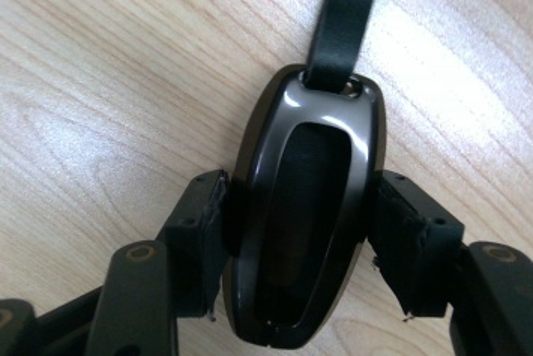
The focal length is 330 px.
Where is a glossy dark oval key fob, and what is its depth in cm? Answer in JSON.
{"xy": [311, 149], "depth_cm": 7.7}
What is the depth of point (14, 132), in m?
0.103
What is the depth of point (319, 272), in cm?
8.4
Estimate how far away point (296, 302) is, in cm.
8.8
